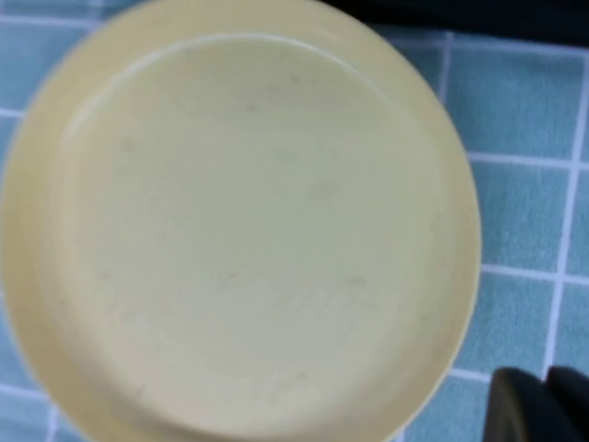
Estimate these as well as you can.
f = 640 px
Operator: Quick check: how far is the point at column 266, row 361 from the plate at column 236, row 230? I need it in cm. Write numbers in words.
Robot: six centimetres
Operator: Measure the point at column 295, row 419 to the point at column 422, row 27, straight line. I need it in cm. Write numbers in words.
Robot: sixteen centimetres
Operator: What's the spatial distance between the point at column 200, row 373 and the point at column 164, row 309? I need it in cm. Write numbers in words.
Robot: three centimetres
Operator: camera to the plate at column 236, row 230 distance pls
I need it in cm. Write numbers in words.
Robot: twenty-seven centimetres
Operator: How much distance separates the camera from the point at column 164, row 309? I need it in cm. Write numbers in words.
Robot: twenty-seven centimetres
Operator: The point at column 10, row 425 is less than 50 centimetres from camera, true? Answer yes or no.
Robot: yes
